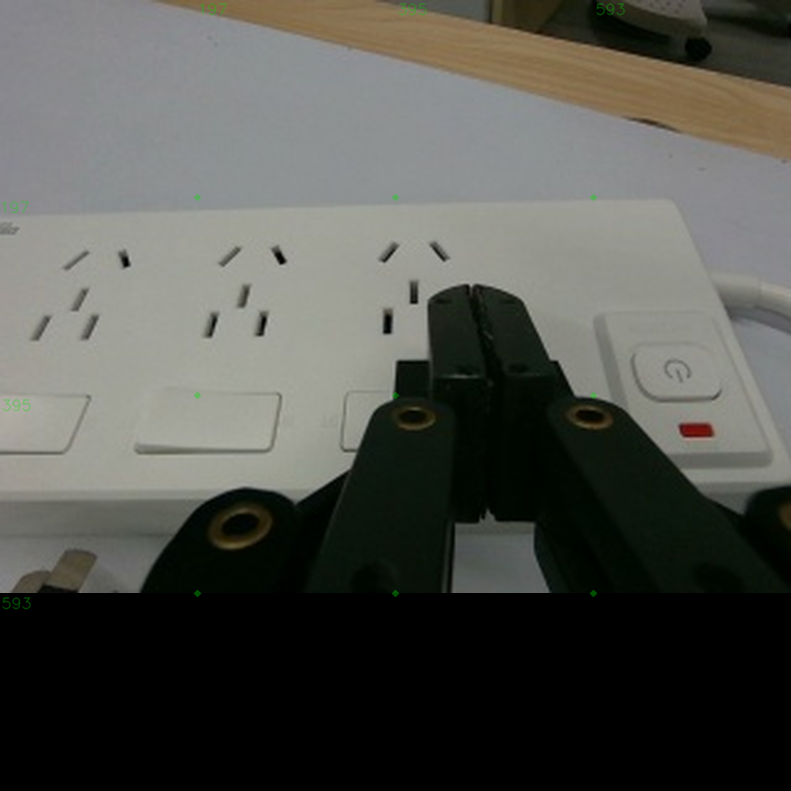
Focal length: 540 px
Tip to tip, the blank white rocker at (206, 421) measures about 3.0 centimeters.
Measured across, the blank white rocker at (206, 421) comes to 1.4 centimeters.
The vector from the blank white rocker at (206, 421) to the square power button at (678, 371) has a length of 10.4 centimeters.
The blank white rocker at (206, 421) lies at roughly 11.6 centimeters from the camera.
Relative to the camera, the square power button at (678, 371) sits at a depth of 11.8 centimeters.
